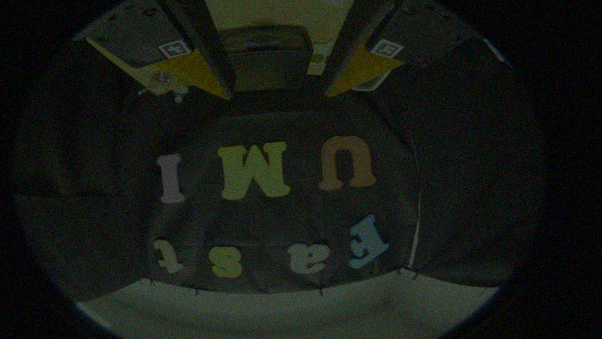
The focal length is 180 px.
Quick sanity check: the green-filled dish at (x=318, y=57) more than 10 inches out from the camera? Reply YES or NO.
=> YES
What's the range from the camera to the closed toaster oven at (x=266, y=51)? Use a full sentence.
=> From the lens, the closed toaster oven at (x=266, y=51) is about 14.6 inches away.
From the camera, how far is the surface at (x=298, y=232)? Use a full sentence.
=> From the lens, the surface at (x=298, y=232) is about 35.4 inches away.
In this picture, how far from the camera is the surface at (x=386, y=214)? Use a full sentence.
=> The picture puts the surface at (x=386, y=214) at a depth of 37.5 inches.
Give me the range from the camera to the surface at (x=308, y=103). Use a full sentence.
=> The estimated depth of the surface at (x=308, y=103) from the camera is 34.8 inches.
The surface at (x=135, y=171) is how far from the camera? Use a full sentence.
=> The z-distance from the camera to the surface at (x=135, y=171) is 28.9 inches.
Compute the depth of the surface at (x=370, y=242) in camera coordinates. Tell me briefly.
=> The depth of the surface at (x=370, y=242) is 36.5 inches.
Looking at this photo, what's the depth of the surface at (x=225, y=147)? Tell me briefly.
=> The surface at (x=225, y=147) is at a depth of 33.5 inches.
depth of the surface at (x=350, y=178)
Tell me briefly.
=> The depth at the surface at (x=350, y=178) is 36.5 inches.
